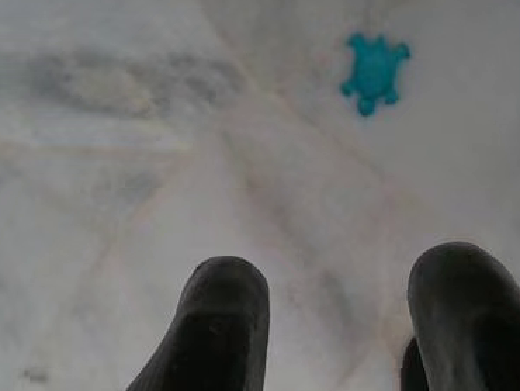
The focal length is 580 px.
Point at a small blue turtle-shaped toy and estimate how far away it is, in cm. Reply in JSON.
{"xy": [374, 71], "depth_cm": 64.5}
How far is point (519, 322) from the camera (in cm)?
7.5
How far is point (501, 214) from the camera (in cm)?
65.1
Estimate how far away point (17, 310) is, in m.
0.69
